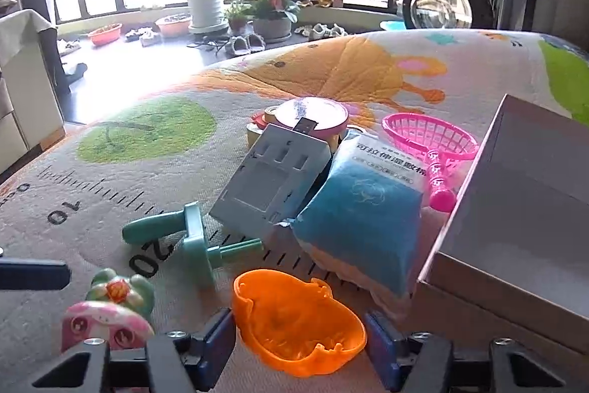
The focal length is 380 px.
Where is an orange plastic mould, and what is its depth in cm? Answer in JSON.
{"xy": [293, 321], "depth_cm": 12.8}
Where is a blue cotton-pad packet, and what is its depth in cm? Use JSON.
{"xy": [368, 211], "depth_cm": 18.7}
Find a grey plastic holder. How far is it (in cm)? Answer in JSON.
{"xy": [278, 180], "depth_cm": 23.2}
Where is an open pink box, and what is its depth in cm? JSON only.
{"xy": [570, 211], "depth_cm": 23.4}
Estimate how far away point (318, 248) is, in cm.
19.4
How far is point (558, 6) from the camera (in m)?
0.550
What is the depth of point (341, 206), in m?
0.193
